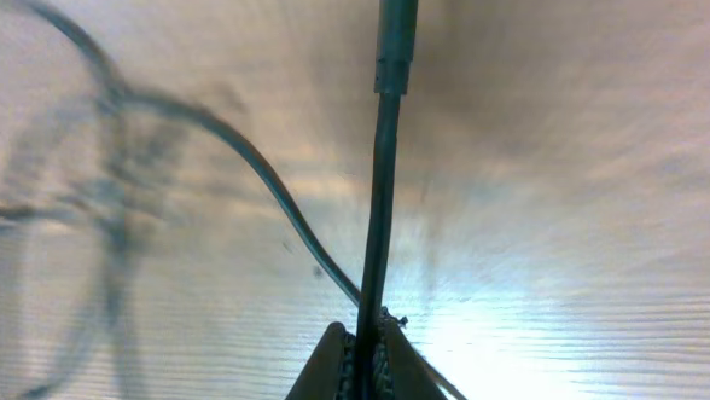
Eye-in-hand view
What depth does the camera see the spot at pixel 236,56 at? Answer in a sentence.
Looking through the camera, the spot at pixel 236,56 is about 0.197 m away.
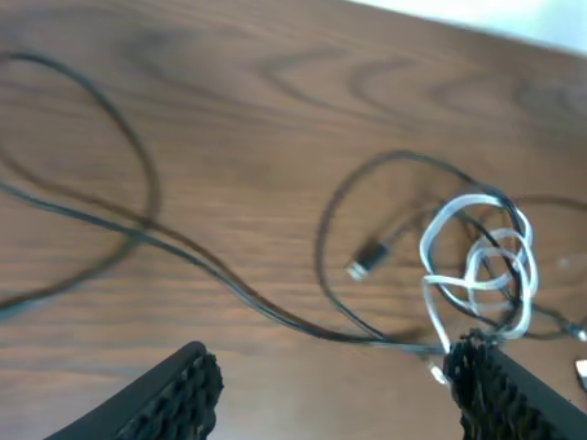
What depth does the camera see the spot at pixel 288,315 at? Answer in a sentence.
Looking through the camera, the spot at pixel 288,315 is about 0.348 m away.
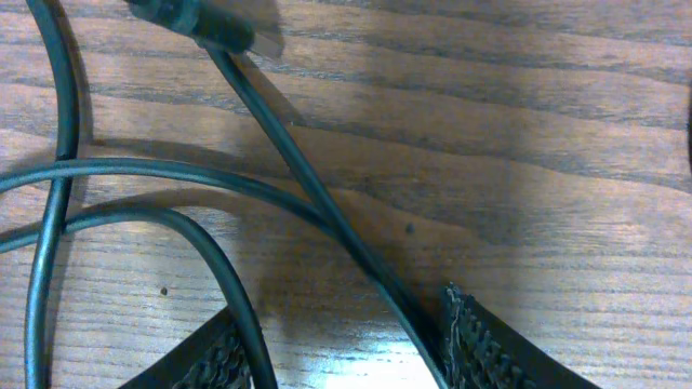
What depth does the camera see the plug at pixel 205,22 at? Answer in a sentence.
Looking through the camera, the plug at pixel 205,22 is about 0.079 m away.
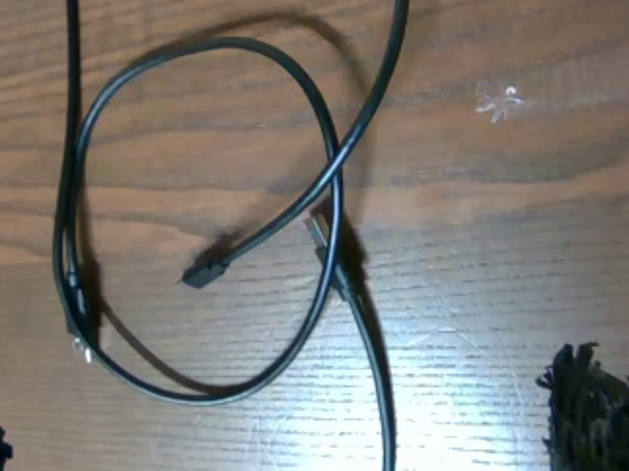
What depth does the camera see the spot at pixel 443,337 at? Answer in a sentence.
Looking through the camera, the spot at pixel 443,337 is about 0.247 m away.
